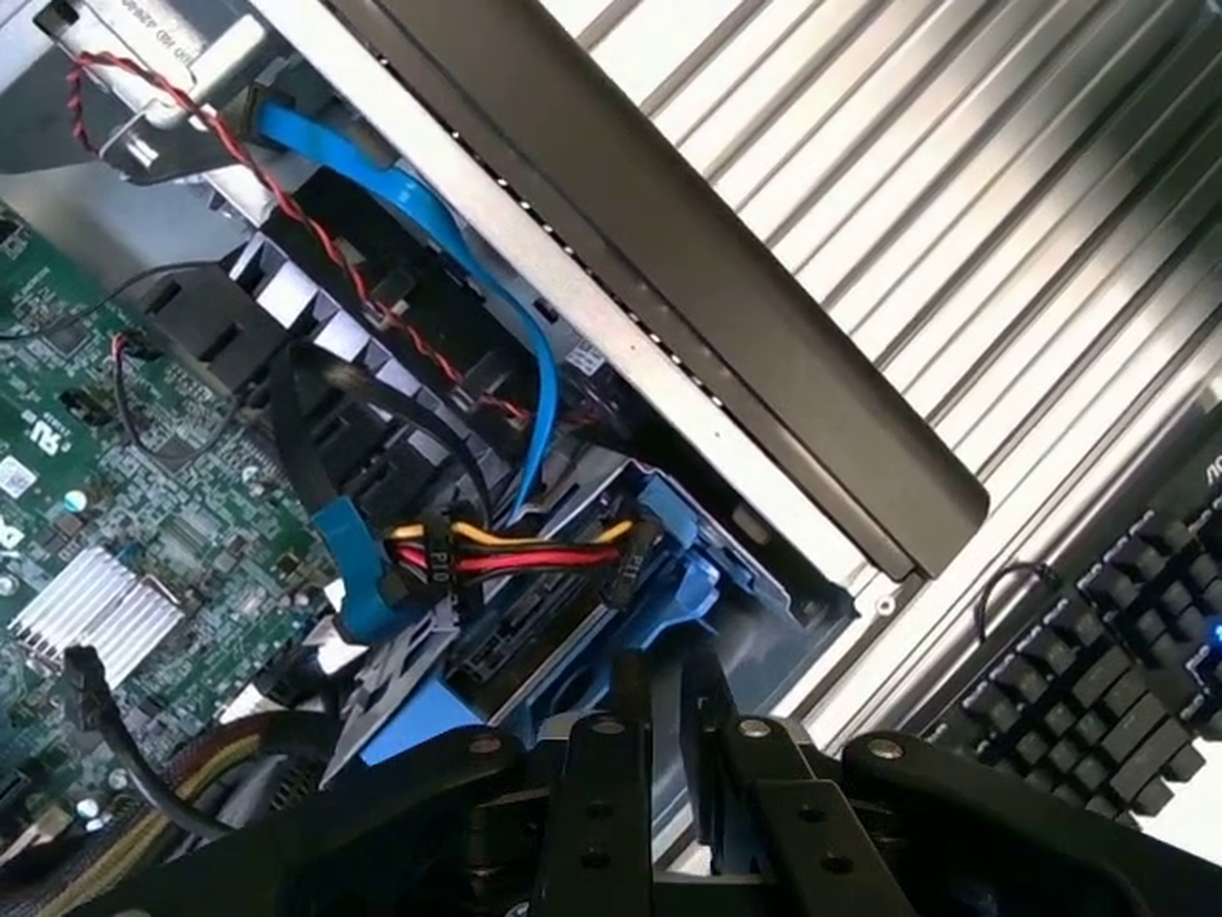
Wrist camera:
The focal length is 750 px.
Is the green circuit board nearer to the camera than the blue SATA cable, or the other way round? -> the blue SATA cable
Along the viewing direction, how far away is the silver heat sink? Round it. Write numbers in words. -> twenty-nine centimetres
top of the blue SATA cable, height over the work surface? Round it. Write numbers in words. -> seventeen centimetres
